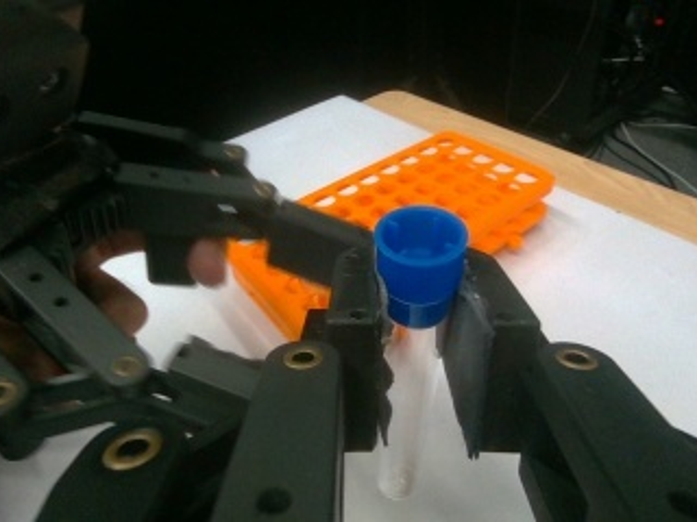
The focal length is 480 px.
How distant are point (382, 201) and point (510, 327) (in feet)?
0.988

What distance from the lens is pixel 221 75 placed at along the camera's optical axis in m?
1.152

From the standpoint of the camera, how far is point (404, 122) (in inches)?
22.46

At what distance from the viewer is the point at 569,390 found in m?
0.061

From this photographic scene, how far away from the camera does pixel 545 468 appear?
6.9 cm

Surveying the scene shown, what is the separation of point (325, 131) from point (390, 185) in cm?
22.2

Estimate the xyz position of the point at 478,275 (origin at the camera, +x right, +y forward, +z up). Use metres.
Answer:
(0.023, 0.081, -0.002)

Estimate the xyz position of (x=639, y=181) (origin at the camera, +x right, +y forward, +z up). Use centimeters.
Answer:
(29.2, 46.2, 8.0)

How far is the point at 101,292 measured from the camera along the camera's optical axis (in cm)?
16.6

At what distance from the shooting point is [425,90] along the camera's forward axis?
65.15 inches

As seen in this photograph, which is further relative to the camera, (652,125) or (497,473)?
(652,125)

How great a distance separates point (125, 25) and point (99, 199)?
0.979m

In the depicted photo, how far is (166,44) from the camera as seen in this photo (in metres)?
1.022

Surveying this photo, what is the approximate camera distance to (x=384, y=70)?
164.6 centimetres

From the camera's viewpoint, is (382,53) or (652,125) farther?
(652,125)

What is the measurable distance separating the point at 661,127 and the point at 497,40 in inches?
31.43

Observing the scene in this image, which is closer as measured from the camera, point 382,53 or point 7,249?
point 7,249

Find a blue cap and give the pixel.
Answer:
(423, 262)
